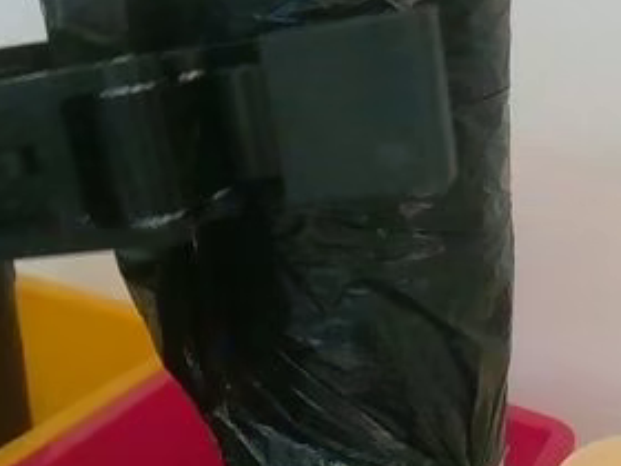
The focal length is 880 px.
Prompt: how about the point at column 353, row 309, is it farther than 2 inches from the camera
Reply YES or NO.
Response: YES.

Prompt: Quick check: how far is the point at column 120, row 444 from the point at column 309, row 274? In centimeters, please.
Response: The real-world distance between the point at column 120, row 444 and the point at column 309, row 274 is approximately 27.3 centimeters.

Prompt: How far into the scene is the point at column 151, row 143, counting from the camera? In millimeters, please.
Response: The point at column 151, row 143 appears at a camera distance of 90 millimeters.

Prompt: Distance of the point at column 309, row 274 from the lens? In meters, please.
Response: The point at column 309, row 274 appears at a camera distance of 0.111 meters.

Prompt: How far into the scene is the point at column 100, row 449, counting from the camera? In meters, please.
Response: The distance between the lens and the point at column 100, row 449 is 0.348 meters.

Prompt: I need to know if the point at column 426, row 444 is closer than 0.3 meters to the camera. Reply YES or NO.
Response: YES.

